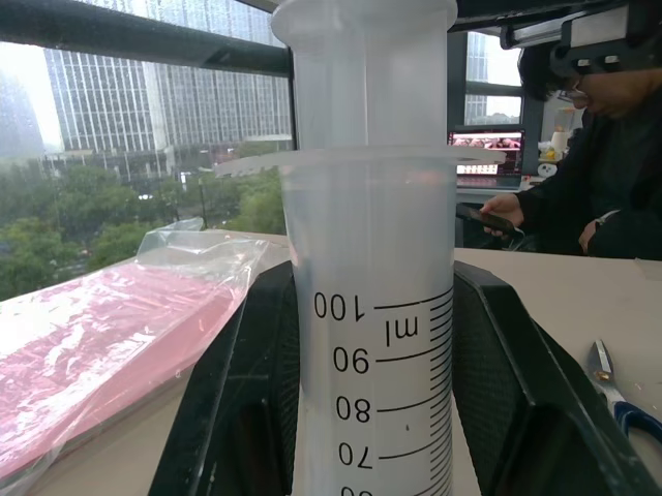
From this vantage point, how far off is the surface at 442,242?
It's about 7.7 centimetres away.
What is the distance between the camera and the surface at 449,364?
Maybe 8.5 centimetres.
Taking the surface at 412,403 as the reference, how far behind it is the surface at 172,369 in depth?
Around 20.4 centimetres, I think.
How far does the surface at 412,403 sit from the surface at 421,298?
2.1 centimetres
I need to know which is nearer the camera, the surface at 134,258 or the surface at 387,74.
It's the surface at 387,74.
Tell me how far it is between the surface at 442,242 and the surface at 134,258.
They're about 46.4 centimetres apart.
distance from the surface at 387,74 to the surface at 449,364?
5.8 centimetres or so.
